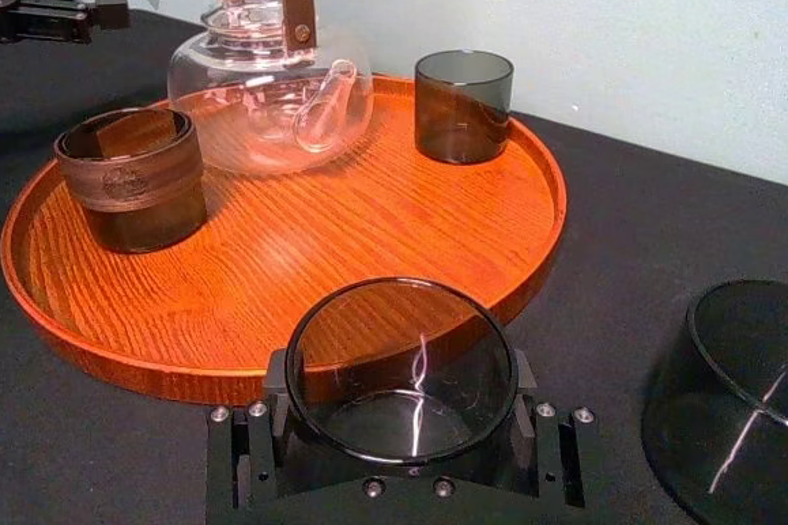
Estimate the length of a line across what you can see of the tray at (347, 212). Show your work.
True span ~ 28.9 cm
Edge pixels: (26, 314), (562, 175)
Span in pixels = sqrt((562 - 26)**2 + (314 - 175)**2) = 554 px
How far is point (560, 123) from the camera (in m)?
0.444
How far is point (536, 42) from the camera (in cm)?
42.7
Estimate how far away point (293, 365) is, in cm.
16.6
